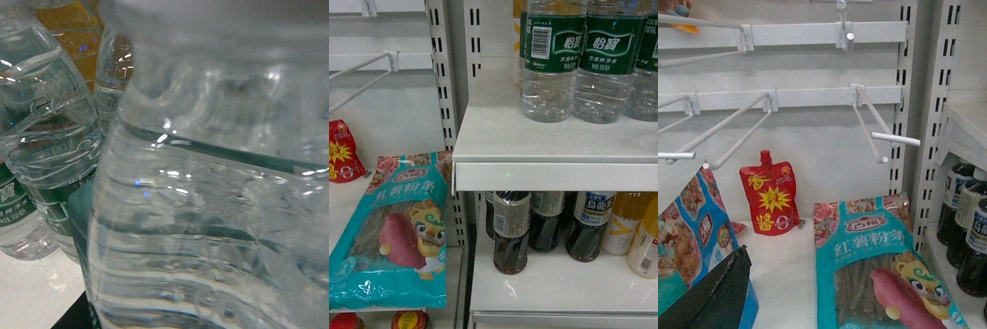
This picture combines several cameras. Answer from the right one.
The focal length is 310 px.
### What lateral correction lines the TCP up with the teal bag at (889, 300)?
5 centimetres right

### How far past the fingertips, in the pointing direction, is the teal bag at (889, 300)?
~21 centimetres

